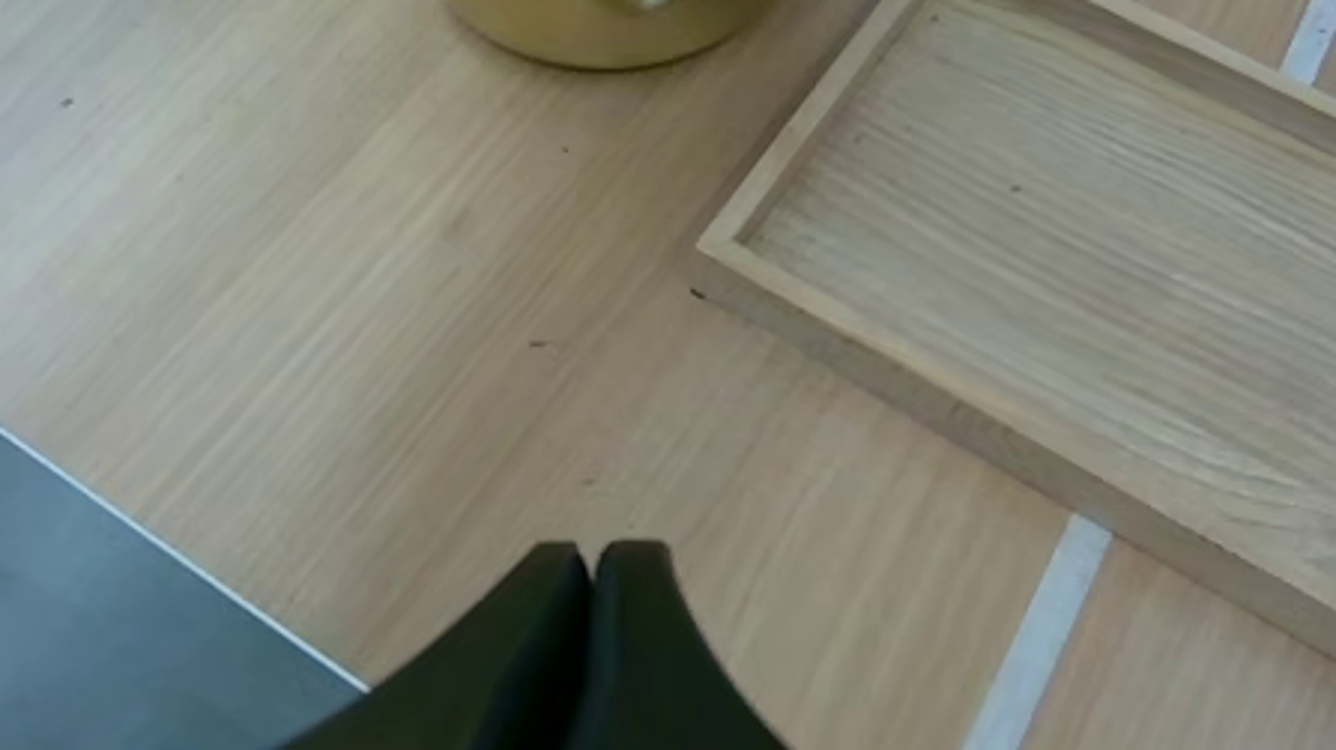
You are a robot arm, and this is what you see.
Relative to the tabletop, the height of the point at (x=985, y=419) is two centimetres.
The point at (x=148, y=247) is zero centimetres above the tabletop.
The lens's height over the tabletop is thirty centimetres.
